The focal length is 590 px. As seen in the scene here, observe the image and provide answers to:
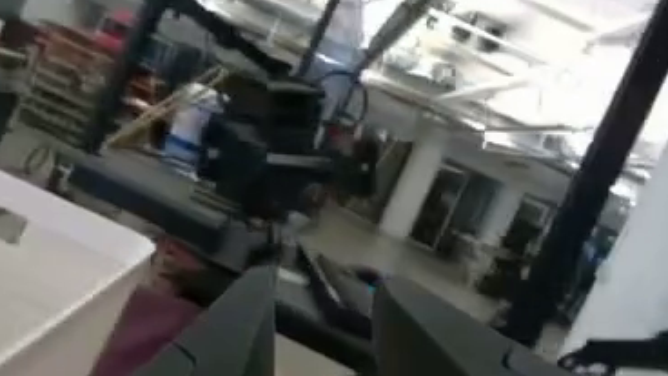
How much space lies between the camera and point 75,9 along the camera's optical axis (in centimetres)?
472.2

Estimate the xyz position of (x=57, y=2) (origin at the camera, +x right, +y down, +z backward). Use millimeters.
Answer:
(-2319, -1553, -4696)

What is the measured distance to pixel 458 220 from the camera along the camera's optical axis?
5227 mm

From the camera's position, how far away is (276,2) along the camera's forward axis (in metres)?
5.028

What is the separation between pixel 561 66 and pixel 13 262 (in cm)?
537.7

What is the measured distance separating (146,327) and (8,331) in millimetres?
219

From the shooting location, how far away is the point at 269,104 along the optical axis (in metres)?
0.651

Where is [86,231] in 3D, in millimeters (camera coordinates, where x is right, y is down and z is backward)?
(-201, 35, -456)

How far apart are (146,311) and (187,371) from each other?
2.185 feet

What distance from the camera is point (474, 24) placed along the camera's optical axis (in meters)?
5.269

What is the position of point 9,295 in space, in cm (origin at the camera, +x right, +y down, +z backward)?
(-26.4, 8.7, -45.2)

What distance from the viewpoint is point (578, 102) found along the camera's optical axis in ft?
17.118

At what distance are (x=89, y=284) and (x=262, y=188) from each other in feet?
0.754

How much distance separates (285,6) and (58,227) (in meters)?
4.849

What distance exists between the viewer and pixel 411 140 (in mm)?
5296

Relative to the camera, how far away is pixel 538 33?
17.258 ft

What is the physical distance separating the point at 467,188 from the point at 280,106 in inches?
188.05

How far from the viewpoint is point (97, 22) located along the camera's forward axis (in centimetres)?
475.7
